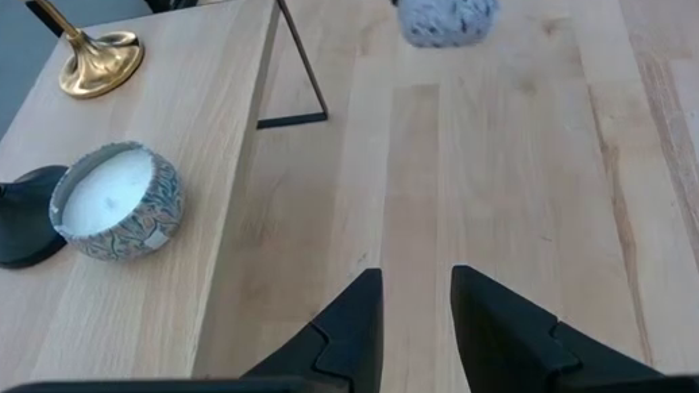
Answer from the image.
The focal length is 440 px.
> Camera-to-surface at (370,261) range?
36.5 cm.
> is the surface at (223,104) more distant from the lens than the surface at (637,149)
No.
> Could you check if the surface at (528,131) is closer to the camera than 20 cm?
No.
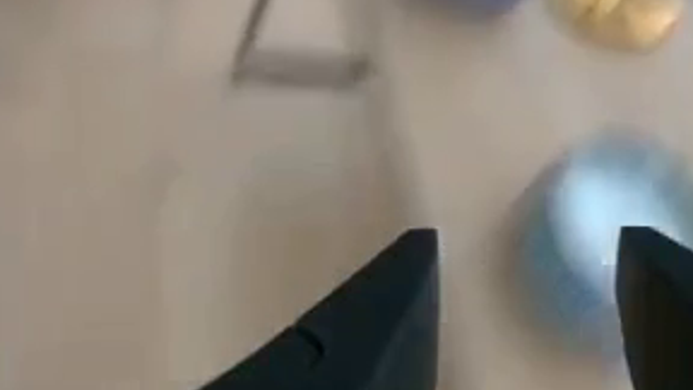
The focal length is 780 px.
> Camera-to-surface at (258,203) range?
39.3 cm.
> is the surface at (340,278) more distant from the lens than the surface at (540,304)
Yes.
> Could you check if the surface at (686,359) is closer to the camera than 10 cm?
Yes.
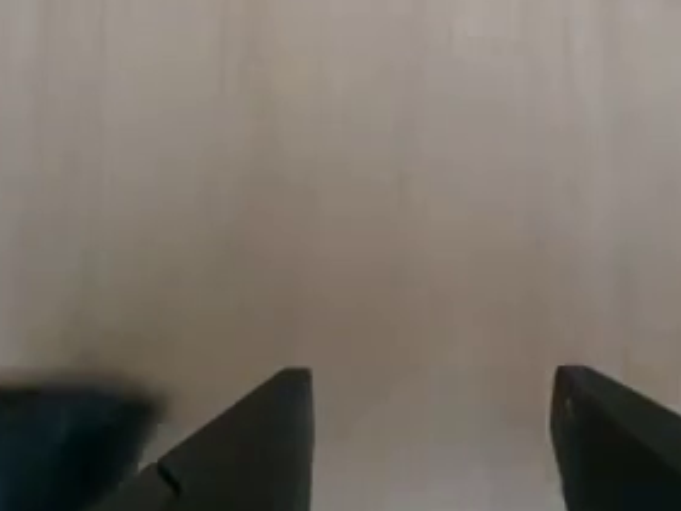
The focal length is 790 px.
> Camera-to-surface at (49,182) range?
12.6 cm.
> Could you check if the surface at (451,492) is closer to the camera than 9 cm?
No.
